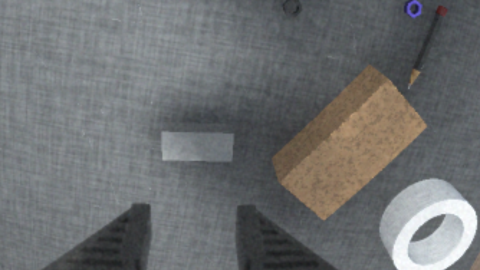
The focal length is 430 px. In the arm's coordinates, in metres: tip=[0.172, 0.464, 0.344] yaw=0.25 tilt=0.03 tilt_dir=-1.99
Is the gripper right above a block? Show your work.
Block: pixel (197, 141)
Spot straight below the gripper: (202, 44)
Gap right in the picture ~ -0.002 m
Gap up in the picture ~ -0.090 m
Picture right, in the arm's axes = (cos(yaw), sin(yaw)) = (cos(0.25), sin(0.25)) = (0.969, 0.247)
Picture up, in the arm's axes = (-sin(yaw), cos(yaw)) = (-0.247, 0.969)
Move = gap right * picture right + gap up * picture up = -0.002 * (0.969, 0.247) + (-0.090) * (-0.247, 0.969) = (0.020, -0.088) m
Target = tip + move = (0.172, 0.464) + (0.020, -0.088) = (0.192, 0.376) m
Distance to move = sqrt(0.020**2 + (-0.088)**2) = 0.090 m
Lined up (within 0.02 m)? 0.090 >= 0.02, so no
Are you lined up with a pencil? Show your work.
Pencil: pixel (427, 43)
Spot straight below the gripper: (202, 44)
Gap right in the picture ~ 0.229 m
Gap up in the picture ~ 0.012 m
Picture right, in the arm's axes = (cos(yaw), sin(yaw)) = (cos(0.25), sin(0.25)) = (0.969, 0.247)
Picture up, in the arm's axes = (-sin(yaw), cos(yaw)) = (-0.247, 0.969)
Move = gap right * picture right + gap up * picture up = 0.229 * (0.969, 0.247) + 0.012 * (-0.247, 0.969) = (0.219, 0.068) m
Target = tip + move = (0.172, 0.464) + (0.219, 0.068) = (0.391, 0.532) m
Distance to move = sqrt(0.219**2 + 0.068**2) = 0.229 m
Lined up (within 0.02 m)? 0.229 >= 0.02, so no
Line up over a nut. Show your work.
Nut: pixel (298, 10)
Spot straight below the gripper: (202, 44)
Gap right in the picture ~ 0.089 m
Gap up in the picture ~ 0.037 m
Picture right, in the arm's axes = (cos(yaw), sin(yaw)) = (cos(0.25), sin(0.25)) = (0.969, 0.247)
Picture up, in the arm's axes = (-sin(yaw), cos(yaw)) = (-0.247, 0.969)
Move = gap right * picture right + gap up * picture up = 0.089 * (0.969, 0.247) + 0.037 * (-0.247, 0.969) = (0.077, 0.058) m
Target = tip + move = (0.172, 0.464) + (0.077, 0.058) = (0.249, 0.522) m
Distance to move = sqrt(0.077**2 + 0.058**2) = 0.096 m
Lined up to begin with (within 0.02 m)? 0.096 >= 0.02, so no
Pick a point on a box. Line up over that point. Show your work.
Box: pixel (348, 142)
Spot straight below the gripper: (202, 44)
Gap right in the picture ~ 0.138 m
Gap up in the picture ~ -0.078 m
Picture right, in the arm's axes = (cos(yaw), sin(yaw)) = (cos(0.25), sin(0.25)) = (0.969, 0.247)
Picture up, in the arm's axes = (-sin(yaw), cos(yaw)) = (-0.247, 0.969)
Move = gap right * picture right + gap up * picture up = 0.138 * (0.969, 0.247) + (-0.078) * (-0.247, 0.969) = (0.153, -0.041) m
Target = tip + move = (0.172, 0.464) + (0.153, -0.041) = (0.325, 0.423) m
Distance to move = sqrt(0.153**2 + (-0.041)**2) = 0.158 m
Lined up to begin with (within 0.02 m)? 0.158 >= 0.02, so no
